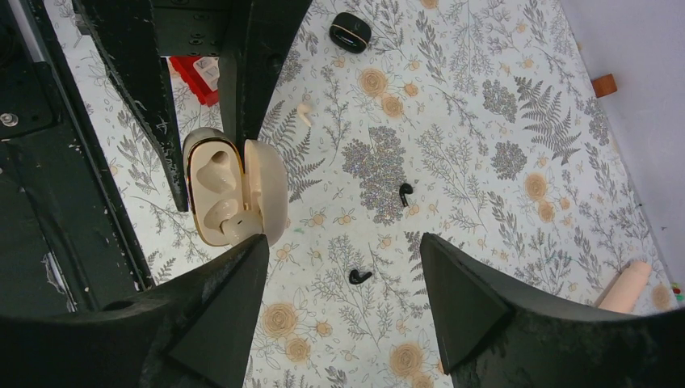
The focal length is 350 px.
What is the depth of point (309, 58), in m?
0.452
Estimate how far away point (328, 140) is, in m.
0.449
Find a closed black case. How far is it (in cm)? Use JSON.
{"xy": [350, 31], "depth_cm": 44.5}
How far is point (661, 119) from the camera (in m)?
0.523
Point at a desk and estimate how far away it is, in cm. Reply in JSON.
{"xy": [501, 97], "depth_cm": 52.1}
